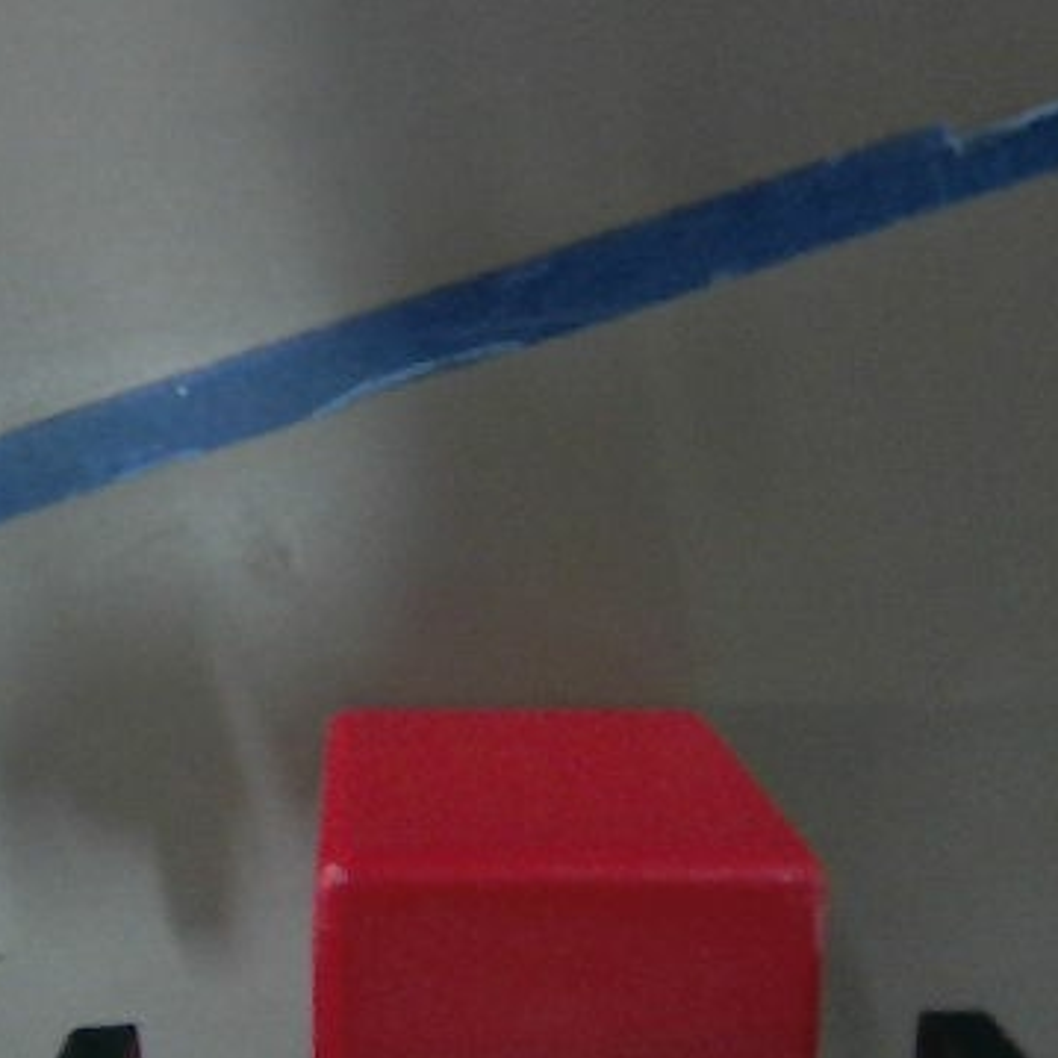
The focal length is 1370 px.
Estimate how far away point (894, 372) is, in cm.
16.8
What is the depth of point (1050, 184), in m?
0.164
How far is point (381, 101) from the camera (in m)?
0.159
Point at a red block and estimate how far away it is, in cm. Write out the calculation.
Location: (567, 903)
Endpoints: (316, 990), (817, 990)
Size in pixels = 817 - 316 = 501 px
True size ≈ 4.6 cm
Distance = focal length · true size / size in pixels = 1370 · 4.6 / 501 = 12.6 cm
